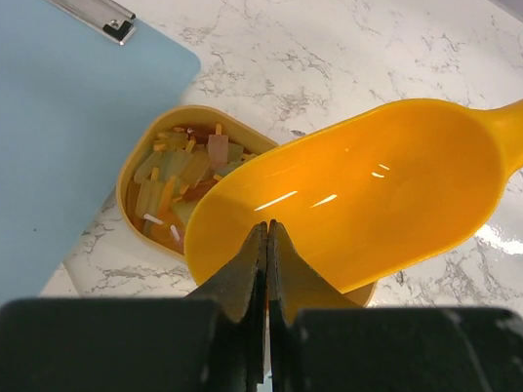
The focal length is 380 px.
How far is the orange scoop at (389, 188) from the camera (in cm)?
14.9
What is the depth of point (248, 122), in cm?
31.9
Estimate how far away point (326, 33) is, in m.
0.366
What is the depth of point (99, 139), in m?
0.275
